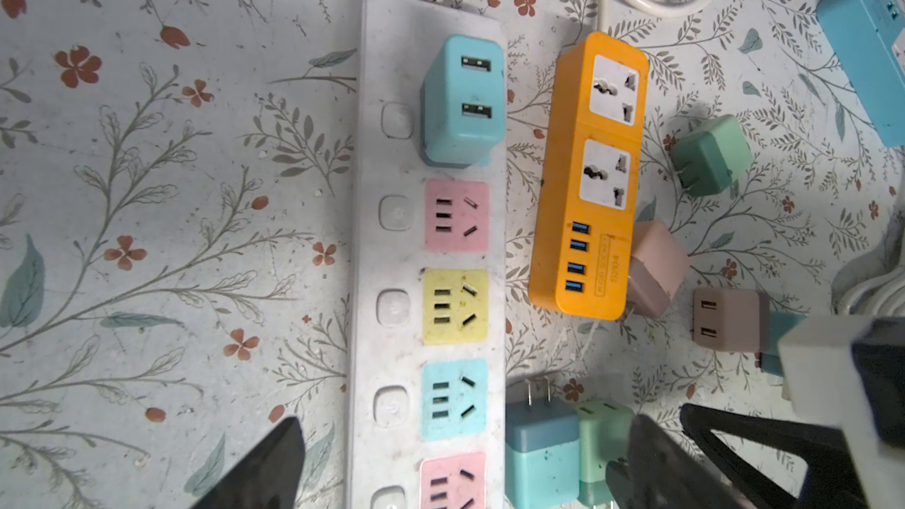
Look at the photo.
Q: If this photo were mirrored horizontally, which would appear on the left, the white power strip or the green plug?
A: the green plug
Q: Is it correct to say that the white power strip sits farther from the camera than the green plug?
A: no
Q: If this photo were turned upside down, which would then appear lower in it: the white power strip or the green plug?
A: the green plug
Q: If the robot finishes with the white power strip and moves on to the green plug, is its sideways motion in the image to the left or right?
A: right
